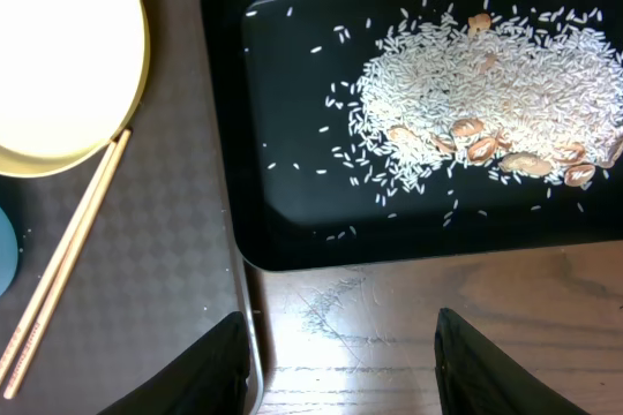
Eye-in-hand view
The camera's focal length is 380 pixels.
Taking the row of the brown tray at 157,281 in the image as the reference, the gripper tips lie below it.
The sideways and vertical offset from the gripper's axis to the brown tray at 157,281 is 133 mm left and 96 mm down.
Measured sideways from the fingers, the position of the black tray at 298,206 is 26 mm left.
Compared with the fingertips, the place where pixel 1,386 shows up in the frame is lower.
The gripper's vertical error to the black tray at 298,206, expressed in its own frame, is 38 mm down.
